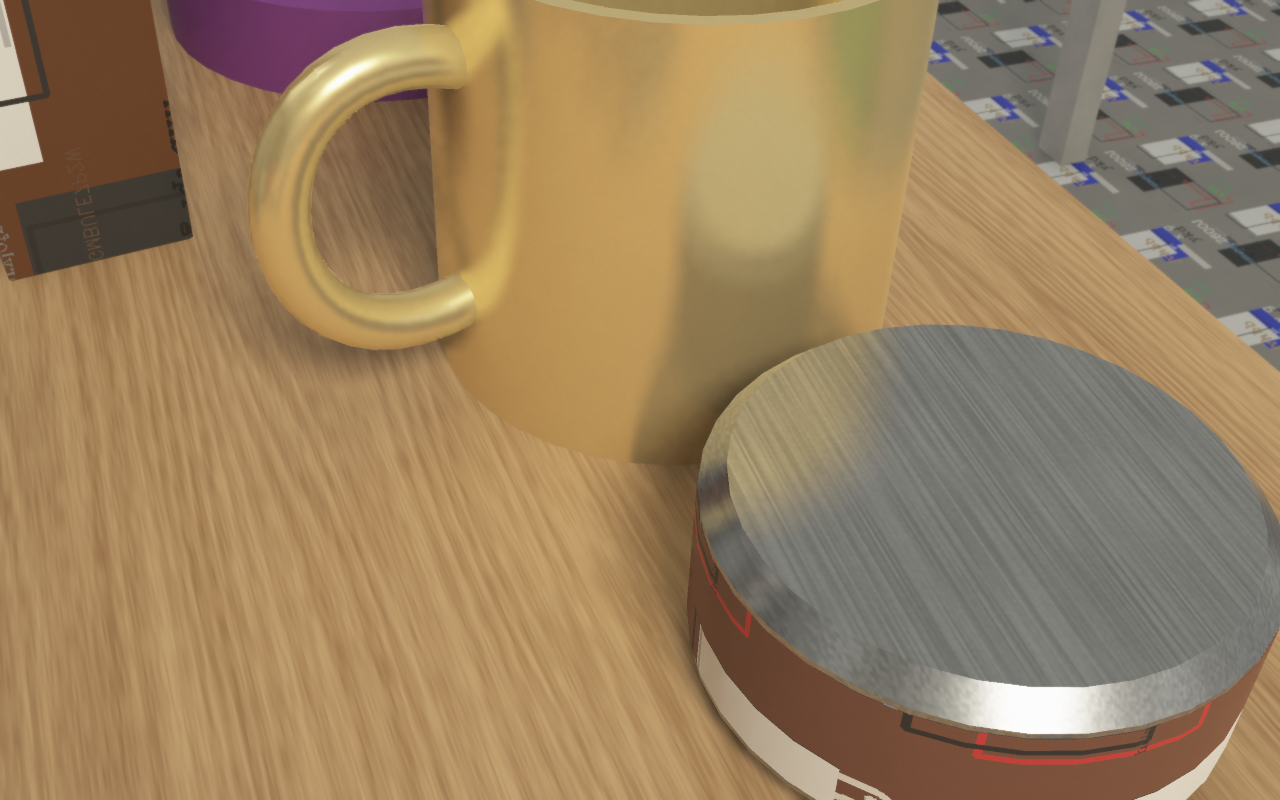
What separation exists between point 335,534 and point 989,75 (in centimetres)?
196.2

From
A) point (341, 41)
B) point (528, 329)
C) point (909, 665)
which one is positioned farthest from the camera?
point (341, 41)

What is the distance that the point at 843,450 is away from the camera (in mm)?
218

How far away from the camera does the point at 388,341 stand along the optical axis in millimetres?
258

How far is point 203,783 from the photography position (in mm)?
210

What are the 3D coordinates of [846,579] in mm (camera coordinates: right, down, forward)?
(28, 24, 198)

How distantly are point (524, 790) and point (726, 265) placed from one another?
89 millimetres

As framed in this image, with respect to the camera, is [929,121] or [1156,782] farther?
[929,121]

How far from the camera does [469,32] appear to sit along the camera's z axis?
231 millimetres

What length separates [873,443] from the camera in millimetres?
220

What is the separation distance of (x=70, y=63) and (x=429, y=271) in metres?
0.080

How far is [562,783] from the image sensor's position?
213 mm

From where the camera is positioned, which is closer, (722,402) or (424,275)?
(722,402)

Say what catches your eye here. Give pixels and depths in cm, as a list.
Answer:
- can (977, 573): 19.9 cm

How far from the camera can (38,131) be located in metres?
0.288

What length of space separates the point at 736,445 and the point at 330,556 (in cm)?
7.4

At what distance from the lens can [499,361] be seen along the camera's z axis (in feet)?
0.876

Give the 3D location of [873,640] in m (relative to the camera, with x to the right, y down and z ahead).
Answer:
(0.030, 0.031, 0.189)
